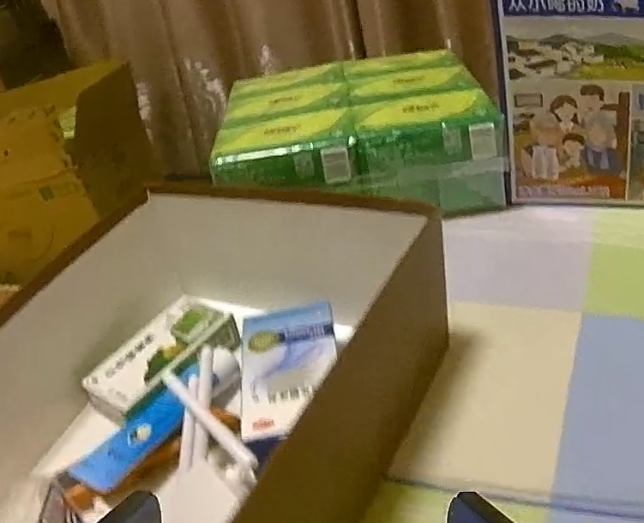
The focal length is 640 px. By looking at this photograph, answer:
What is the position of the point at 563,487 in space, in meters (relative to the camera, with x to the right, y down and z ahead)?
(0.143, 0.128, 0.339)

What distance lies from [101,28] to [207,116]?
0.425m

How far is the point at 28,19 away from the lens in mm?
1723

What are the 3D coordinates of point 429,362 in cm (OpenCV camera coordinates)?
(7.1, 6.6, 41.8)

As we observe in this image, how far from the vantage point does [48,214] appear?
3.795 feet

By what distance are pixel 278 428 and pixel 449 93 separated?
0.390 metres

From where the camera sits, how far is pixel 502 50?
516 mm

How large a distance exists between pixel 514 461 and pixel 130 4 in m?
1.662

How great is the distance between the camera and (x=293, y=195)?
0.448 metres

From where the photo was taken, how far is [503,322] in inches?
18.44

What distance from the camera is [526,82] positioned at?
527 mm

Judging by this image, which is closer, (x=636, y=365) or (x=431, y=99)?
(x=636, y=365)

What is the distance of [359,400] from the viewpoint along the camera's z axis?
0.318m

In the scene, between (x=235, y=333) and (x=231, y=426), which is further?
(x=235, y=333)

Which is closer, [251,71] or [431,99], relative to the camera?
[431,99]

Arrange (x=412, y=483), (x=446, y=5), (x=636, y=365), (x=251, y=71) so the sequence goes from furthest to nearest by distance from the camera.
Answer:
1. (x=251, y=71)
2. (x=446, y=5)
3. (x=636, y=365)
4. (x=412, y=483)

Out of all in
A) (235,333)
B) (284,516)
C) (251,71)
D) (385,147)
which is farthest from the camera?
(251,71)

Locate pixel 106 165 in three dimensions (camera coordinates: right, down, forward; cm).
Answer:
(-40.9, -19.1, 117.7)

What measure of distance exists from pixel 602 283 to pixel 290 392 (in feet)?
0.894

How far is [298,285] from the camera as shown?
0.490m

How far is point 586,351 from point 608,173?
0.686 feet

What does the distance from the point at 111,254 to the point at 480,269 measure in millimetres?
299

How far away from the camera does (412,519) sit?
1.130 feet
